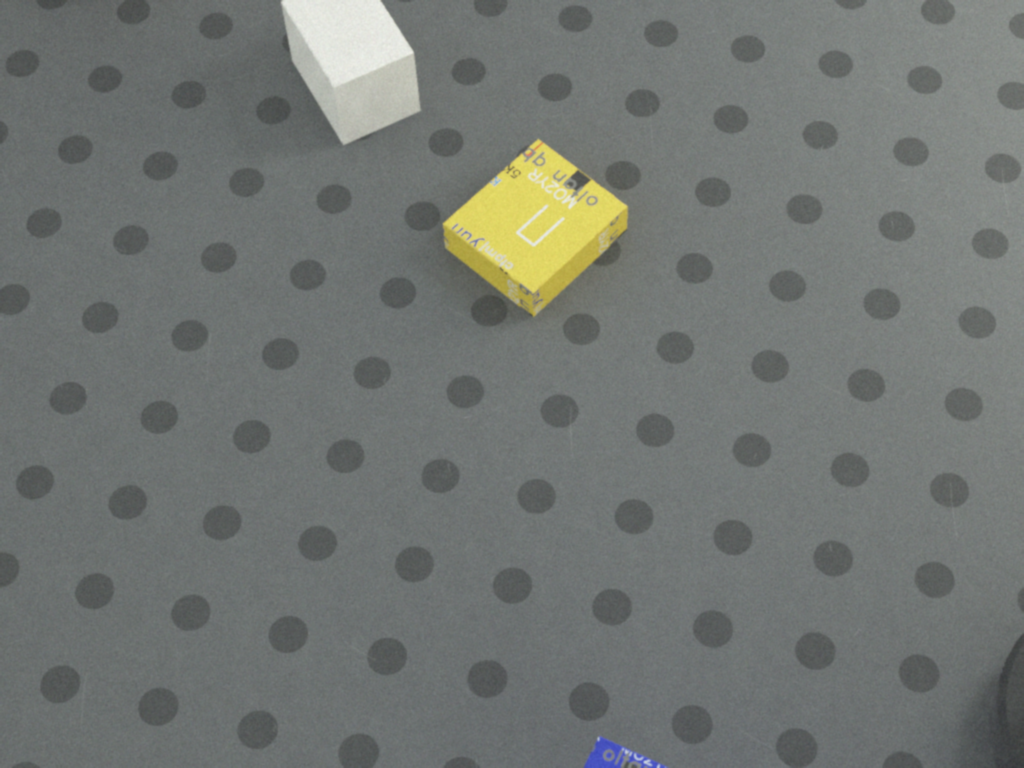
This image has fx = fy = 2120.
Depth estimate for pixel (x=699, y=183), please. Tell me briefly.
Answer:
Estimated at 131 cm.
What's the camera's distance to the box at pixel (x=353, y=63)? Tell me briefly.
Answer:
Approximately 129 cm.
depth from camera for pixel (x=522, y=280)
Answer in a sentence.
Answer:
That's 125 cm.
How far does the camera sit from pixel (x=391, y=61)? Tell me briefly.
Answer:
Maybe 129 cm.
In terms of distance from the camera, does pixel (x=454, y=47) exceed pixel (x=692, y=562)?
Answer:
yes
